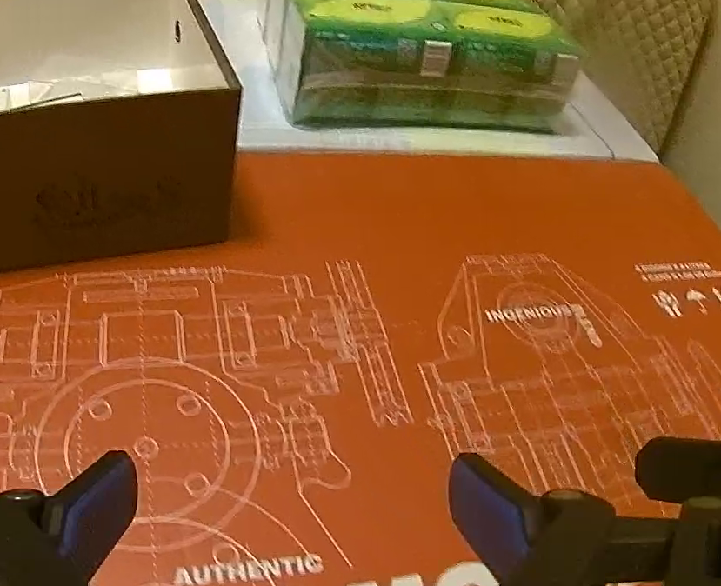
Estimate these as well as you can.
Which of these two is further from the camera: the spot at pixel (x=136, y=58), the spot at pixel (x=3, y=436)? Answer in JSON.
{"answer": "spot at pixel (x=136, y=58)"}
i need the depth for the spot at pixel (x=661, y=263)
Use mm. Answer in JSON.
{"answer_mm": 513}
camera to the spot at pixel (x=344, y=88) distance pls
Use mm. Answer in JSON.
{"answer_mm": 520}
Determine whether the spot at pixel (x=369, y=301) is located at a distance greater than 300 mm from the camera. Answer in JSON.
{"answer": true}
the depth at the spot at pixel (x=89, y=215)? Use mm. Answer in JSON.
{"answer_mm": 365}
Compute the depth of the spot at pixel (x=145, y=172) in camera coordinates. Use mm. Answer in JSON.
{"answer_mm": 361}
